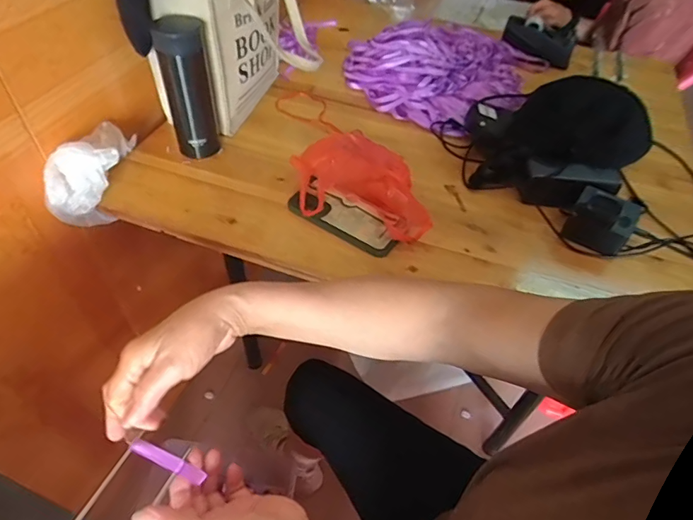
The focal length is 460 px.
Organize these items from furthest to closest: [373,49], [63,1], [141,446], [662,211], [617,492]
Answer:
[373,49] > [662,211] > [63,1] > [141,446] > [617,492]

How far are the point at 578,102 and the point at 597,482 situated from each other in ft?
2.12

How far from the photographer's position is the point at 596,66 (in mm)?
1038

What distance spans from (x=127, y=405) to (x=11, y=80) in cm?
44.2

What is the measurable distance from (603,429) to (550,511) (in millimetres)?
60

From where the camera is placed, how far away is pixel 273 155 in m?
0.75

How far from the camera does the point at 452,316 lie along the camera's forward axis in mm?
394

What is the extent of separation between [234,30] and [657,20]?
1.25m

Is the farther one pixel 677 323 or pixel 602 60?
pixel 602 60

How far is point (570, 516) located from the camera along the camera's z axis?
26.8 centimetres

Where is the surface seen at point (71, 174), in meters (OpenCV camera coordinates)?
(-0.375, -0.117, 0.628)

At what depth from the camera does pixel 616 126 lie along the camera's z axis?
2.479 ft

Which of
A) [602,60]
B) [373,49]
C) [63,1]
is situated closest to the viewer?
[63,1]

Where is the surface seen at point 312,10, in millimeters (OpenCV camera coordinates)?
(-101, -755, 1394)

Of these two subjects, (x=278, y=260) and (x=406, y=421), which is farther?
(x=406, y=421)

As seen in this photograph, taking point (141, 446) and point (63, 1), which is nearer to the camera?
point (141, 446)

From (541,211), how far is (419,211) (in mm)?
204

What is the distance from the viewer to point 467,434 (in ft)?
4.14

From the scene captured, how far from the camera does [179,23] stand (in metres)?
0.64

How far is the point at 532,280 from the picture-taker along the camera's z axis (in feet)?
1.97

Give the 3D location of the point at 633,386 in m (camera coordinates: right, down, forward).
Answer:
(0.163, 0.072, 0.262)

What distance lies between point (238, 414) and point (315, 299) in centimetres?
92.1

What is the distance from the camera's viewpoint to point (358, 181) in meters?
0.66
